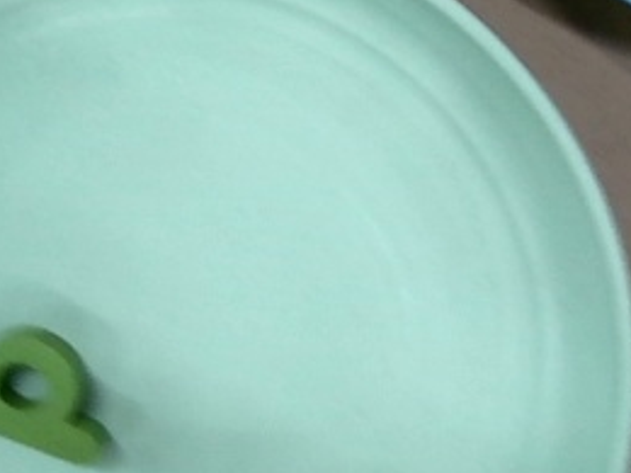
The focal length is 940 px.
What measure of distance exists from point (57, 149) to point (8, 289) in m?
0.03

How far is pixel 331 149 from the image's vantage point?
8.01 inches

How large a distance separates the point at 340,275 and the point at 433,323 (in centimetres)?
2.3

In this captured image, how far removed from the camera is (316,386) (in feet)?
0.69

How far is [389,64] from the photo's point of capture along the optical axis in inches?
7.72

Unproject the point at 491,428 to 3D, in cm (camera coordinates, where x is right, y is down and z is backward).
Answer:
(3.9, 4.3, -21.0)

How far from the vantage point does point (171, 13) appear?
0.647ft

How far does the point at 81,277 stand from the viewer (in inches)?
8.12

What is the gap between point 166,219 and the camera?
20.5cm

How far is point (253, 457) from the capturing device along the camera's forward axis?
212mm

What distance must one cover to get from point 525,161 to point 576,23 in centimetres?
3.7

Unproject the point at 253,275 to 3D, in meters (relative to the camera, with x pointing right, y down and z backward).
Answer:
(-0.014, 0.009, -0.207)

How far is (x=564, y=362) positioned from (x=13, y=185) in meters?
0.12

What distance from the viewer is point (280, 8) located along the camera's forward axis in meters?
0.20

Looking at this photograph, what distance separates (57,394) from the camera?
7.91 inches

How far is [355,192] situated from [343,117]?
16 millimetres

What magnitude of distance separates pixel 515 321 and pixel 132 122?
0.09 meters

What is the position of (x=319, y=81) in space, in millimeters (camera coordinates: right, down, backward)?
(1, -33, -201)
